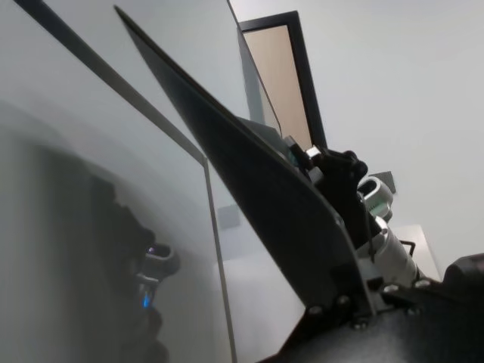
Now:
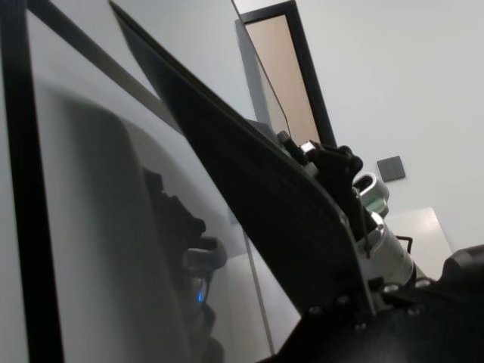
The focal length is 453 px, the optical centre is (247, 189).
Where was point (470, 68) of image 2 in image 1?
[465, 88]
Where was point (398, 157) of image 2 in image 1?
[389, 173]
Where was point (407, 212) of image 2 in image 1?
[395, 227]
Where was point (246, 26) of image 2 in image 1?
[245, 35]
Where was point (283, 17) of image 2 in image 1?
[285, 27]
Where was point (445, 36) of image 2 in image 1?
[443, 56]
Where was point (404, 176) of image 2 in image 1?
[394, 192]
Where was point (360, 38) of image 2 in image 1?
[358, 52]
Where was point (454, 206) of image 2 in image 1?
[443, 224]
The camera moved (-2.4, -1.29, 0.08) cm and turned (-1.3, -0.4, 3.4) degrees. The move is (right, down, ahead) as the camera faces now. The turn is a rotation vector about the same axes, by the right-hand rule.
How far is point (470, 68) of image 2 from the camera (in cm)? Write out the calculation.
Same point in image 1: (465, 88)
Lens distortion: small
Corrected for the turn = (465, 88) rotated by (1.3, 0.4, -3.4) degrees = (463, 64)
Shift in x = 463 - 470 = -7 px, too small to triangulate
Depth ~ 173.1 cm
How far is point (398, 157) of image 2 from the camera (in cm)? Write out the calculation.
Same point in image 1: (389, 173)
Lens distortion: small
Corrected for the turn = (389, 173) rotated by (1.3, 0.4, -3.4) degrees = (391, 154)
Shift in x = 391 - 398 = -7 px, too small to triangulate
Depth ~ 170.0 cm
